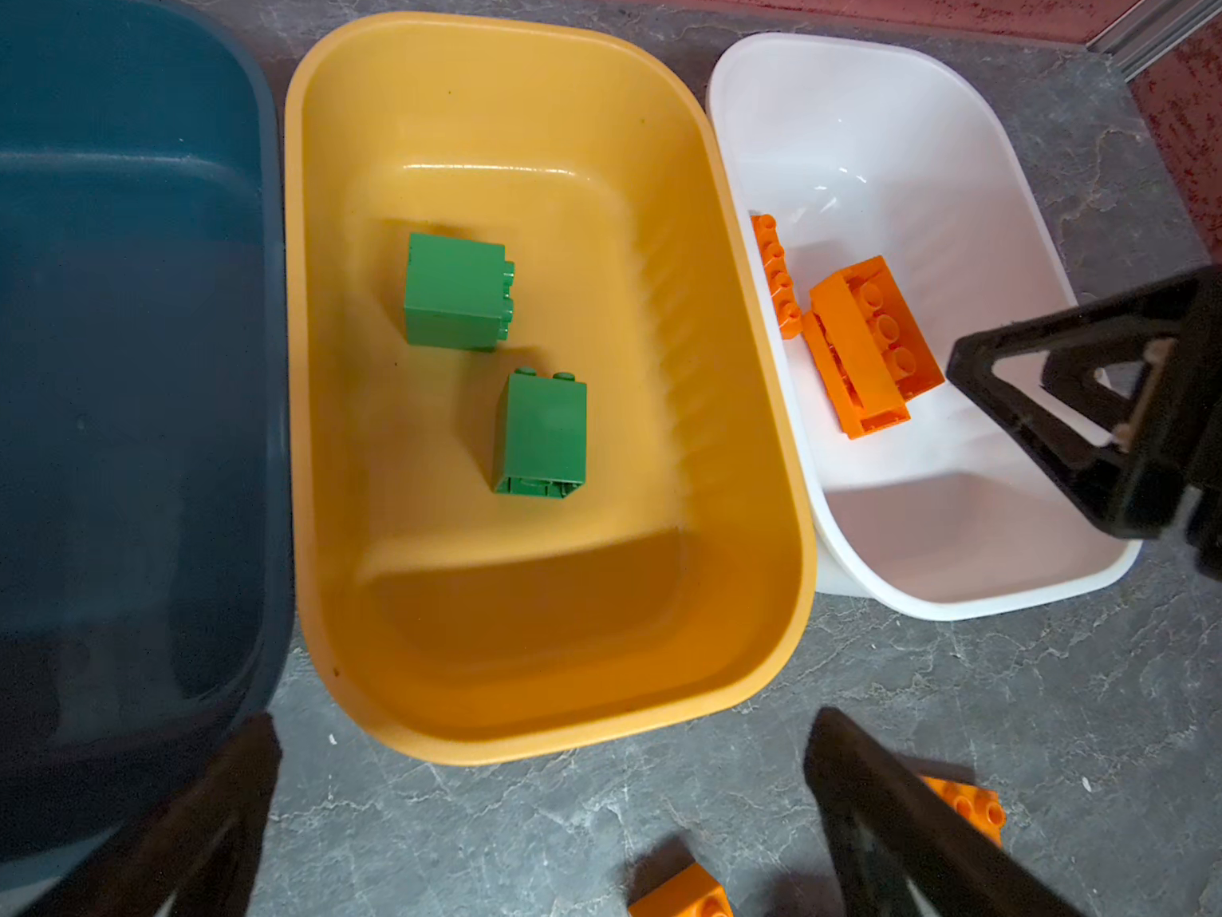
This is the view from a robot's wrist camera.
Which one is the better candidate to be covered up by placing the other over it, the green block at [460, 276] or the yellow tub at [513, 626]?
the green block
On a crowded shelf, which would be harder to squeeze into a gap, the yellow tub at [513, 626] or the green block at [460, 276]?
the yellow tub
